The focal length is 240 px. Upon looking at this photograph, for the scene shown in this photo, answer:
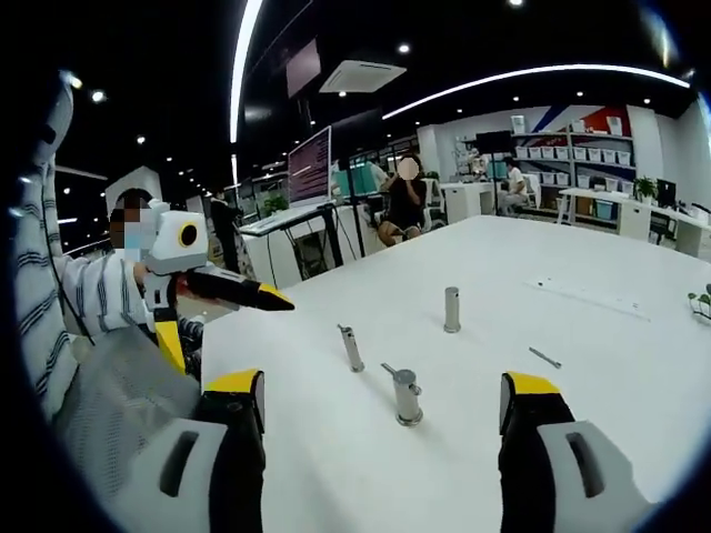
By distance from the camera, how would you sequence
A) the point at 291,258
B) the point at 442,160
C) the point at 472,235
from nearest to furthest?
the point at 472,235 → the point at 291,258 → the point at 442,160

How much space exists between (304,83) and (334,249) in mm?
623

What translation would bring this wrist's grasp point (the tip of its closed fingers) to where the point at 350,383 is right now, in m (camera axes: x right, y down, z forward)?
(-0.029, 0.073, 0.137)

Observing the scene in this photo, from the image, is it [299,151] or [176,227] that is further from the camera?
[299,151]

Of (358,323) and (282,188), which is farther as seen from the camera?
(282,188)

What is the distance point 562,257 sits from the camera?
0.456m

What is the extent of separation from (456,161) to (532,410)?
619.3 cm

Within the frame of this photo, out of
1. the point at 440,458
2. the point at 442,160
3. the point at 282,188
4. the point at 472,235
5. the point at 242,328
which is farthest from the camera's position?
the point at 442,160

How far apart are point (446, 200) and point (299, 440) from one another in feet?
12.060

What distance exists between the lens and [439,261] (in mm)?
574

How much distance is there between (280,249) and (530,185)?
4006mm

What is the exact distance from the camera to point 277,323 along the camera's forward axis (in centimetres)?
42.4

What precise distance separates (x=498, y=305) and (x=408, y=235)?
1981 millimetres

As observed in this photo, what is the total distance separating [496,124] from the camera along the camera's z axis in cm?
418.6

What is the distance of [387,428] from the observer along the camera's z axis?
0.641ft

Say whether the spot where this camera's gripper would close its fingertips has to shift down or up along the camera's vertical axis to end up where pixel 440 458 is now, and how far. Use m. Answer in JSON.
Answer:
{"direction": "down", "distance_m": 0.101}

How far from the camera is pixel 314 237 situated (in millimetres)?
2523

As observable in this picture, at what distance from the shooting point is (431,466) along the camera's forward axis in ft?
0.476

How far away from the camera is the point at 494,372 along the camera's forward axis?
229mm

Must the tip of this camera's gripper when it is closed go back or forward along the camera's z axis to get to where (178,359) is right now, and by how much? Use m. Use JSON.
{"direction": "back", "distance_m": 0.019}

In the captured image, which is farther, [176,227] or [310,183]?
[310,183]

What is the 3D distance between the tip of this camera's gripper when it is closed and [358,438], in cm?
11.9

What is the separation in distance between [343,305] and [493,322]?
0.272 m

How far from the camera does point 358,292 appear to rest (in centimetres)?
49.4

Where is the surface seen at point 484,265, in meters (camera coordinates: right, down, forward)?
(0.263, -0.014, 0.502)

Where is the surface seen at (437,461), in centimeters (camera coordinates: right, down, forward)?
(5.7, 16.4, 14.9)

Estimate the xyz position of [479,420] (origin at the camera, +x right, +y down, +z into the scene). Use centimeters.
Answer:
(10.5, 14.4, 17.8)
